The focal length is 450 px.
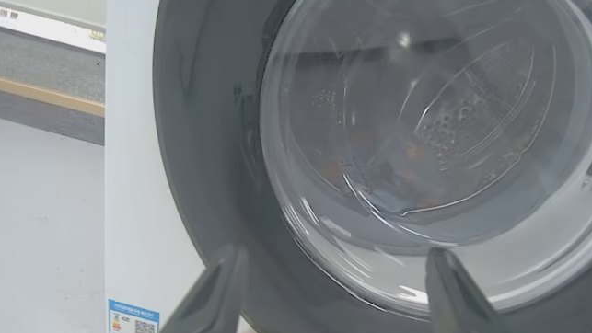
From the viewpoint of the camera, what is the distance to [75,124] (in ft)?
4.24

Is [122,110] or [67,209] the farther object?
[67,209]

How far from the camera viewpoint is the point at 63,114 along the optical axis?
1.30 metres

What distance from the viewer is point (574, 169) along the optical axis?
42.1 centimetres

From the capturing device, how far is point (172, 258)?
0.54m

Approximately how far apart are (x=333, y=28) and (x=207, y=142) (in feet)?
0.50

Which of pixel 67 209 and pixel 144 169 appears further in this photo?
pixel 67 209

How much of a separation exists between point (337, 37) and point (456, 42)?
0.11m

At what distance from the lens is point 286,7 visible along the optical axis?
395 mm

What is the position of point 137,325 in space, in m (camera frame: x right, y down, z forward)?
(-0.208, 0.210, 0.602)

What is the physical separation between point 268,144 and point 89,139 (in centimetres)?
98.4

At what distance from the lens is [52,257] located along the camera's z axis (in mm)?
867

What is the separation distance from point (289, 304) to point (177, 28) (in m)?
0.27

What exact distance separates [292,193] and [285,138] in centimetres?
5.9

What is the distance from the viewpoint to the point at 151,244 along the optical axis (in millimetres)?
531

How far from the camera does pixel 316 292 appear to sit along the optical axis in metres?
0.45

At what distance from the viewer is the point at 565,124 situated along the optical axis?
0.41 metres

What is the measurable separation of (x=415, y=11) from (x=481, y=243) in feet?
0.85

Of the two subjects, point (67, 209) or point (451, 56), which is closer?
point (451, 56)

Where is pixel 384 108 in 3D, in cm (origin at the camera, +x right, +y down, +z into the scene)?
(8.7, -5.8, 44.5)

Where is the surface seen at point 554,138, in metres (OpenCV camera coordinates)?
(0.253, -0.029, 0.419)
